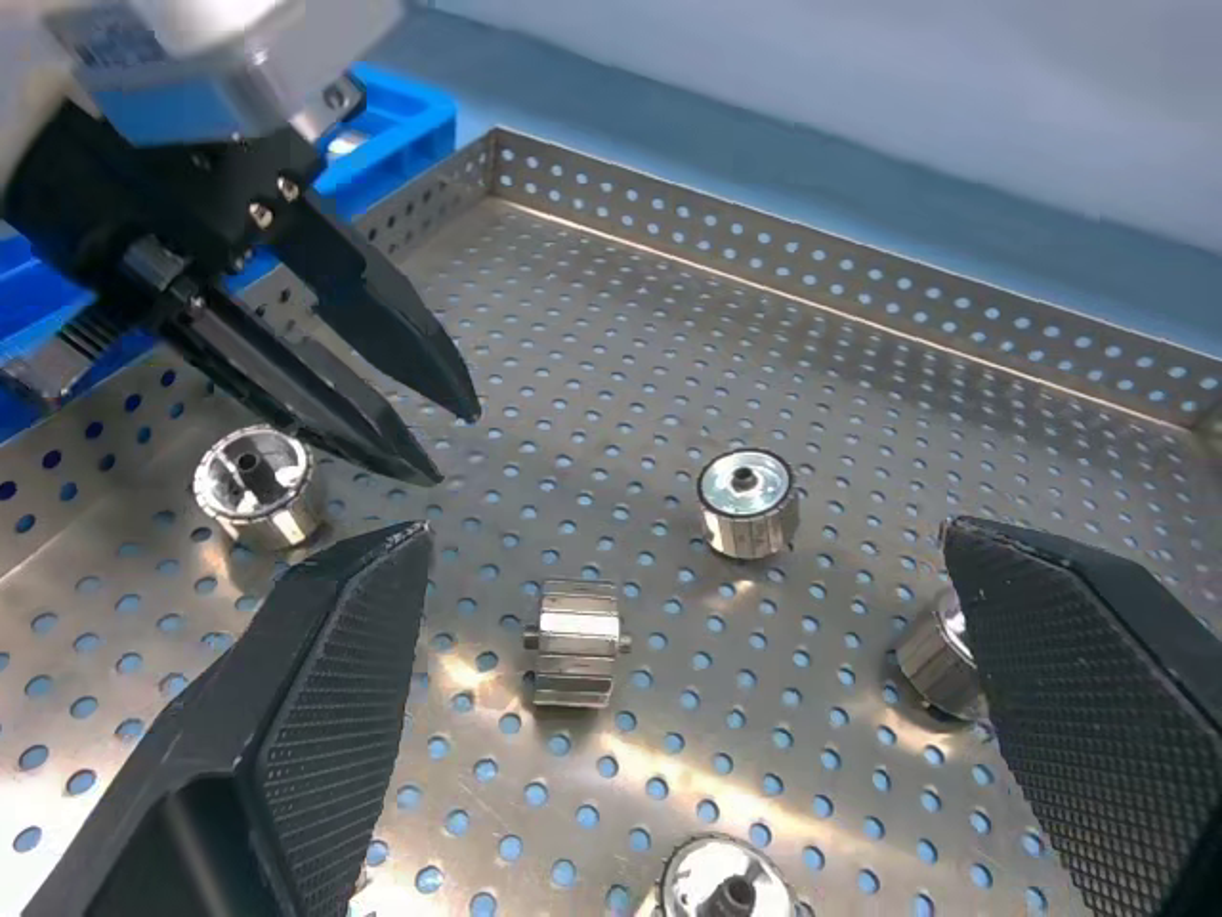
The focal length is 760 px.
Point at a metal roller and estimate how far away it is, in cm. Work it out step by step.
Position in the image: (749, 495)
Opposite edges: (740, 449), (758, 556)
Size in pixels = √((758 - 740)² + (556 - 449)²) = 109 px
True size ≈ 4.1 cm
Depth = focal length × true size / size in pixels = 760 × 4.1 / 109 = 28.6 cm
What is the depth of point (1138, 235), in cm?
57.7
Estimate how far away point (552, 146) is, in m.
0.414
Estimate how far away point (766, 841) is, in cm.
21.5
